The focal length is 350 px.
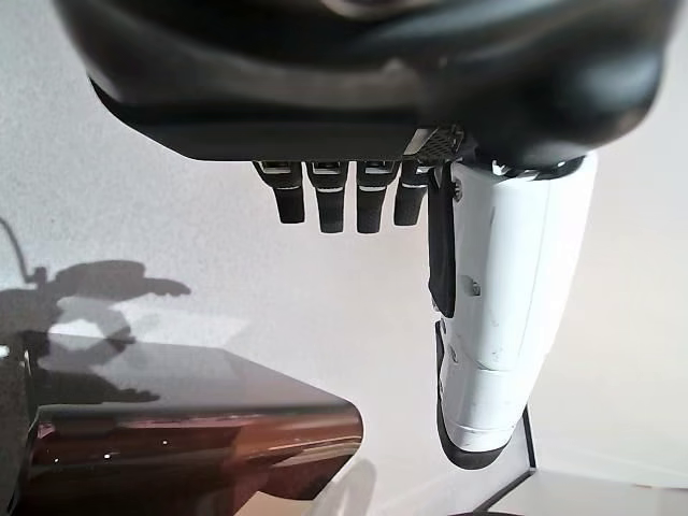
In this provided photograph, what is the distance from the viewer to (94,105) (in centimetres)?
48.7

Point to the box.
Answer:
(184, 441)
